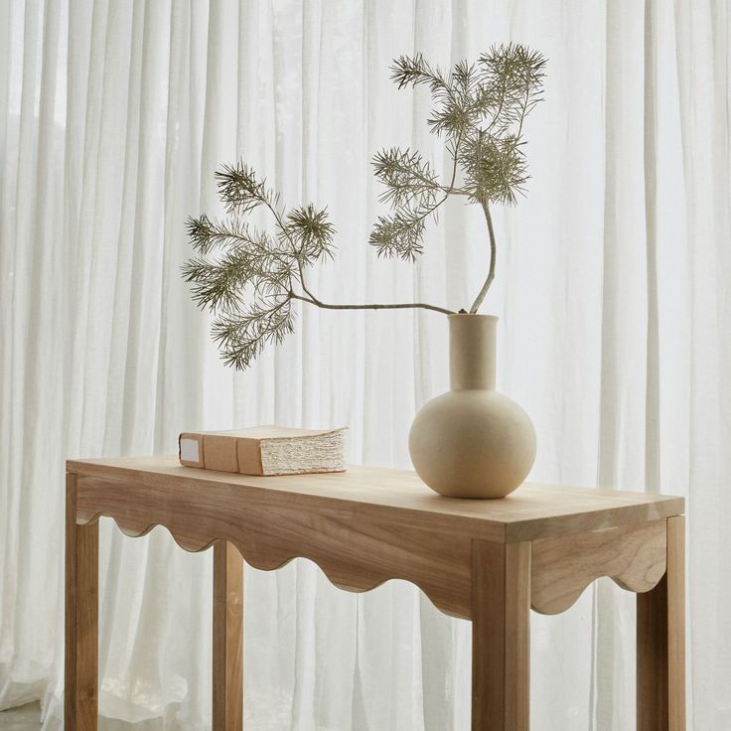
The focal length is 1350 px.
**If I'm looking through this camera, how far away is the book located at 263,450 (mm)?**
2369 millimetres

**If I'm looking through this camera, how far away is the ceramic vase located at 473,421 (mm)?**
2135 millimetres

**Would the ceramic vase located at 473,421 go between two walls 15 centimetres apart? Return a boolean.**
False

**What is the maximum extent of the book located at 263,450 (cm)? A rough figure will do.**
30 centimetres

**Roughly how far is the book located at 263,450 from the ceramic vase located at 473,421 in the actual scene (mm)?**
425 millimetres

